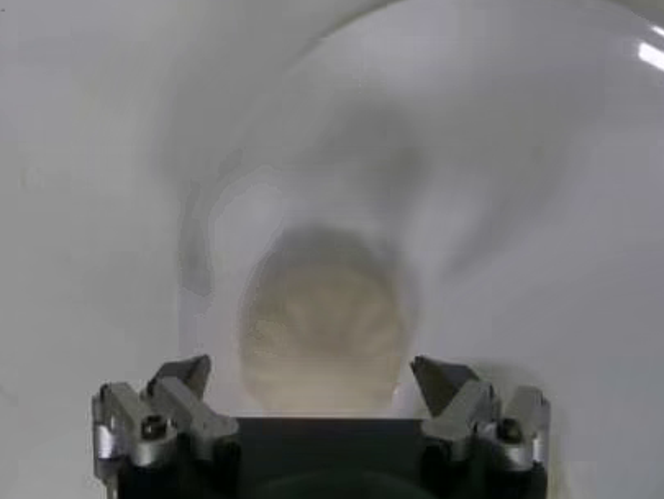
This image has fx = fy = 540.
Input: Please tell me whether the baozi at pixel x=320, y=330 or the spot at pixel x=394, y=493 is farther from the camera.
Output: the baozi at pixel x=320, y=330
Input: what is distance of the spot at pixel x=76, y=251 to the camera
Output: 273 millimetres
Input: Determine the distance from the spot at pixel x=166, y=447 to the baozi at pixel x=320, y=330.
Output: 146 millimetres
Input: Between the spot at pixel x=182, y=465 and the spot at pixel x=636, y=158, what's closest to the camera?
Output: the spot at pixel x=182, y=465
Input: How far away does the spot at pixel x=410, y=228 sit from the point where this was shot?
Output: 280 millimetres
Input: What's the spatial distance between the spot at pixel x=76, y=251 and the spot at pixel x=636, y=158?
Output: 293 millimetres
